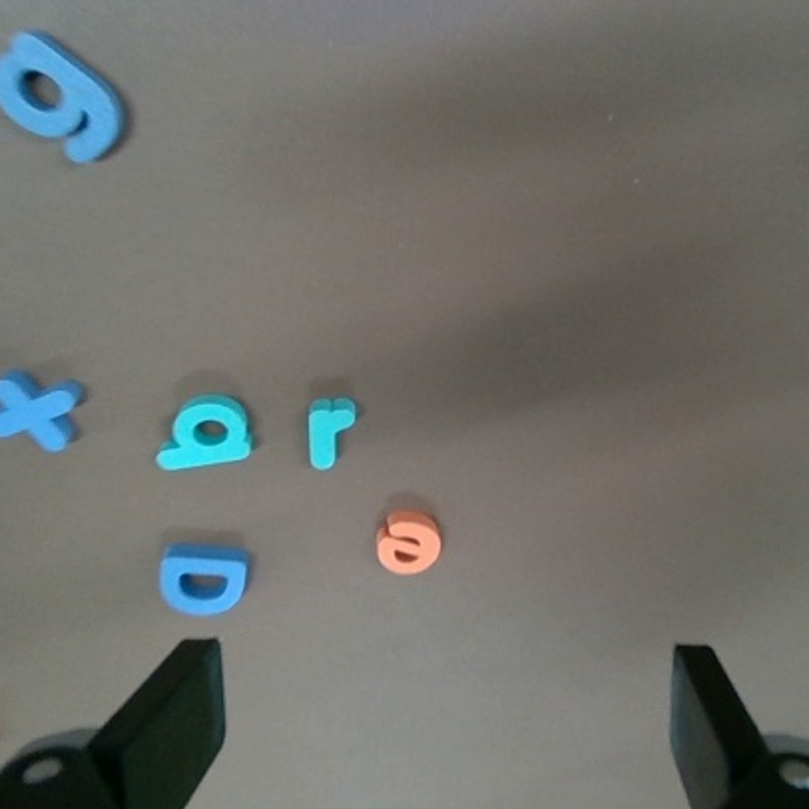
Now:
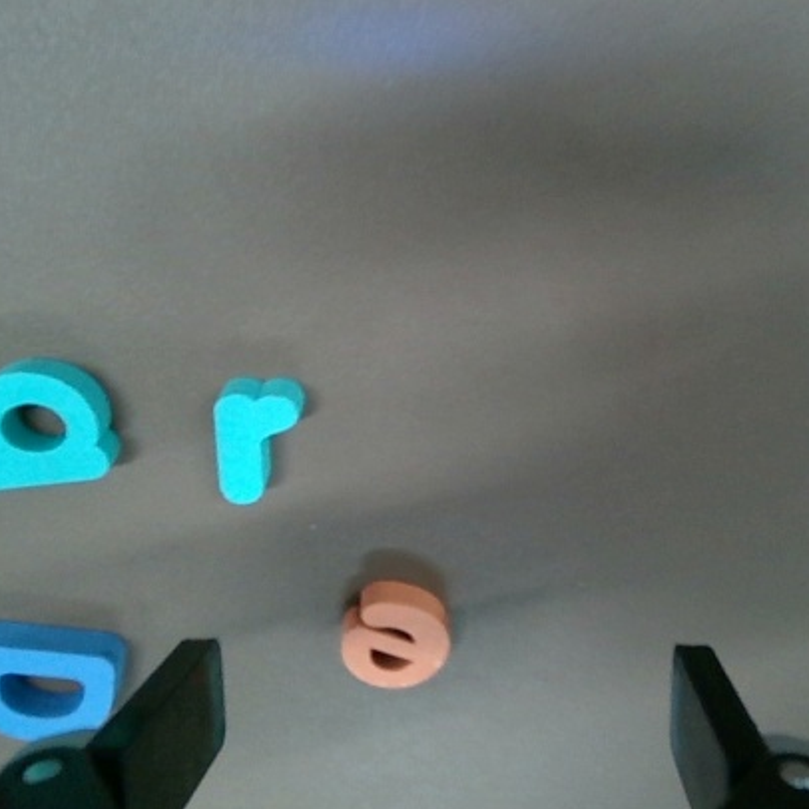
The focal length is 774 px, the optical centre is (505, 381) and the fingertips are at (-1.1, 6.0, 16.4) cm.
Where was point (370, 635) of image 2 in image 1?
[394, 542]
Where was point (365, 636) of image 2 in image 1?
[391, 542]
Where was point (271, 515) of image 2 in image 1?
[336, 475]
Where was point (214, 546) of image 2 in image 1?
[303, 495]
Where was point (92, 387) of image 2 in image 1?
[240, 409]
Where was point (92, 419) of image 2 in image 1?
[242, 426]
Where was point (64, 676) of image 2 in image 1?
[217, 574]
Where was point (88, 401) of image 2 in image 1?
[240, 417]
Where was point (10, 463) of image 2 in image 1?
[196, 452]
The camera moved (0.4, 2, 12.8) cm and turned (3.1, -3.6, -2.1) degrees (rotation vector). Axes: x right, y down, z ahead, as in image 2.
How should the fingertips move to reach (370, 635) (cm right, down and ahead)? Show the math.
Match in image 1: (394, 542)
Lens distortion: small
Without the rotation = (394, 542) rotated by (-3.1, 3.6, 2.1) degrees = (436, 582)
Shift in x = 436 - 370 = 66 px
Pixels from centre = 436 - 505 = -69 px
Depth = (focal length * move right - pixels from centre * move ahead) / shift = (774 * 0.4 - (-69) * 12.8) / 66 = (309.6 - (-883.2)) / 66 = 1192.8 / 66 = 18.1 cm
Right of the camera = (x - centre x) * depth / focal length = (370 - 505) * 18.1 / 774 = -3.2 cm
Down from the camera = (y - centre y) * depth / focal length = (635 - 381) * 18.1 / 774 = 5.9 cm
Offset = (right, down, depth) - fingertips = (-3.2, 5.9, 18.1) - (-1.1, 6.0, 16.4) = (-2.1, -0.1, 1.7) cm
Would closing now pinch that exact spot? no
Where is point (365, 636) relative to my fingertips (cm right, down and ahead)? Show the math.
Match in image 1: (391, 542)
Lens distortion: small
Without the rotation = (391, 542) rotated by (-3.1, 3.6, 2.1) degrees = (433, 581)
Shift in x = 433 - 365 = 68 px
Pixels from centre = 433 - 505 = -72 px
Depth = (focal length * move right - pixels from centre * move ahead) / shift = (774 * 0.4 - (-72) * 12.8) / 68 = (309.6 - (-921.6)) / 68 = 1231.2 / 68 = 18.1 cm
Right of the camera = (x - centre x) * depth / focal length = (365 - 505) * 18.1 / 774 = -3.3 cm
Down from the camera = (y - centre y) * depth / focal length = (636 - 381) * 18.1 / 774 = 6.0 cm
Offset = (right, down, depth) - fingertips = (-3.3, 6.0, 18.1) - (-1.1, 6.0, 16.4) = (-2.2, 0.0, 1.7) cm
Would closing now pinch that exact spot? no
